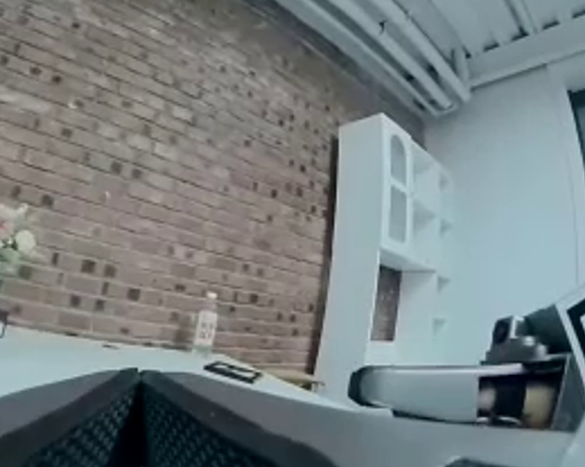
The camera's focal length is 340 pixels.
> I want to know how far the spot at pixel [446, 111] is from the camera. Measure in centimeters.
About 281.0 cm.
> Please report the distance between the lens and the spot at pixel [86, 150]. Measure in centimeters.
The depth is 94.7 cm.
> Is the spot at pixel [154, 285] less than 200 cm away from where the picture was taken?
yes
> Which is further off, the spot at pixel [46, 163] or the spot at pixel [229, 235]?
Farther: the spot at pixel [229, 235]
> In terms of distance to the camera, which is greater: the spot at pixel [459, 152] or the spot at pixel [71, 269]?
That would be the spot at pixel [459, 152].
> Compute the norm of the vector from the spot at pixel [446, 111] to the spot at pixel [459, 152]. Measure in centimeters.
About 36.0 cm, straight-line.
